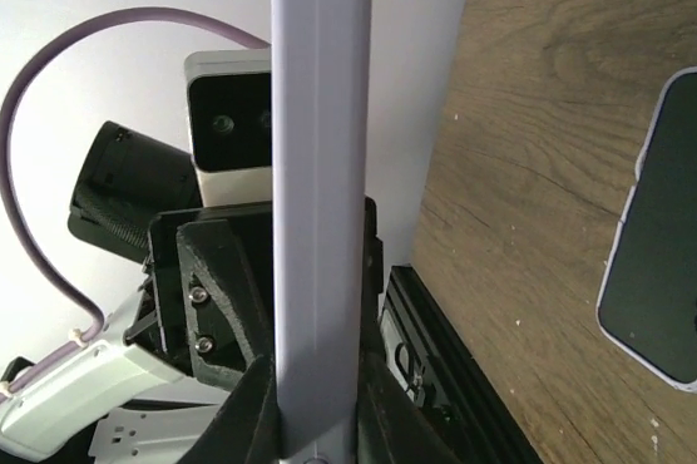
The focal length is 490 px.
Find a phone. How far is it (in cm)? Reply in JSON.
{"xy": [657, 290], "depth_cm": 25.1}
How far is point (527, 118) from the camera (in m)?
0.41
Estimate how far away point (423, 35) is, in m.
0.65
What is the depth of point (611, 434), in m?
0.28
